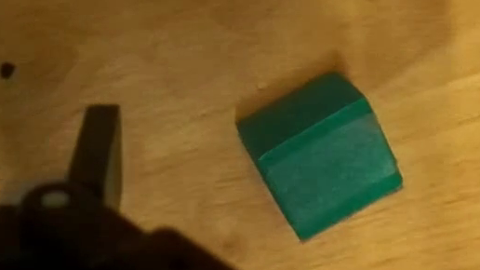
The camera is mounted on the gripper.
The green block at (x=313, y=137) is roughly 4.2 cm across.
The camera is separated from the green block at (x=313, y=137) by 22.5 cm.
